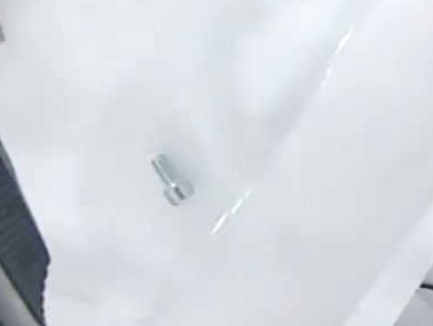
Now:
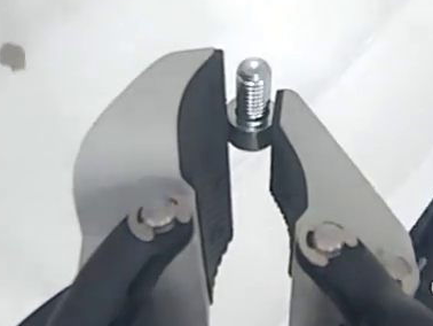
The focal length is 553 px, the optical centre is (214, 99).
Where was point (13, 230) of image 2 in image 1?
[46, 210]
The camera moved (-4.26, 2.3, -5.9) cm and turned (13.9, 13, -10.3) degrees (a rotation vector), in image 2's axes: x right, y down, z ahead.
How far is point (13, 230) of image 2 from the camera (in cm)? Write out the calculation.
Match in image 1: (46, 210)
Lens distortion: small
Corrected for the turn = (46, 210) rotated by (-13.9, -13, 10.3) degrees = (-160, 329)
Shift in x = -160 − 13 = -173 px
Pixels from centre = -160 − 214 = -374 px
Depth = (focal length × move right − pixels from centre × move ahead) / shift = (553 × (-4.26) − (-374) × (-5.9)) / (-173) = (-2355.78 − 2206.6) / (-173) = -4562.38 / (-173) = 26.4 cm
